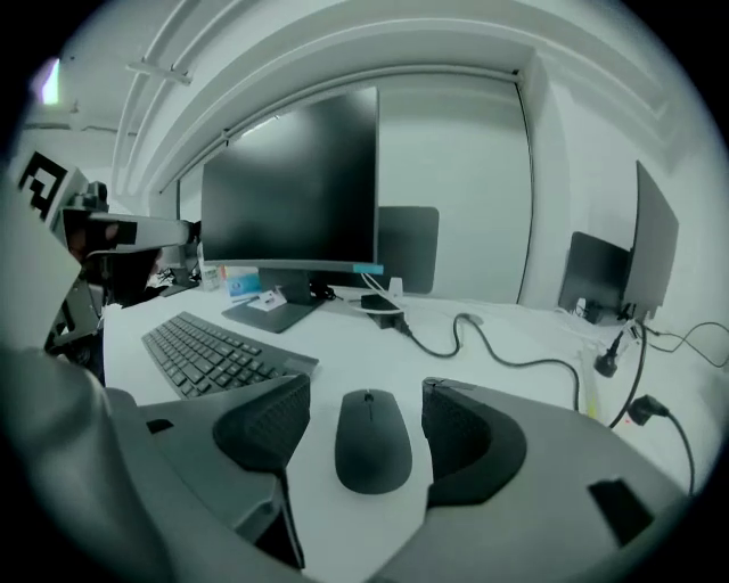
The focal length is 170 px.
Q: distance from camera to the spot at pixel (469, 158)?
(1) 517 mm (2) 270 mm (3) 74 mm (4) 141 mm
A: 1
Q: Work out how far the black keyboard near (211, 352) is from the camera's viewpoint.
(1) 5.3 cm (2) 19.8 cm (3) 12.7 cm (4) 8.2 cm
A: 2
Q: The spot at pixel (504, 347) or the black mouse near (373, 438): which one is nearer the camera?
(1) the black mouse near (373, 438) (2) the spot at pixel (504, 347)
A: 1
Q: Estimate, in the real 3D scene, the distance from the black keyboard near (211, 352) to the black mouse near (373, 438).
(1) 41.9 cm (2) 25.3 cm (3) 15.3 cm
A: 2
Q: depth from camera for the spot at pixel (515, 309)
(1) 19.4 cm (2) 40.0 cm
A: 2
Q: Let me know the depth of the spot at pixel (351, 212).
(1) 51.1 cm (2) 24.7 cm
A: 2
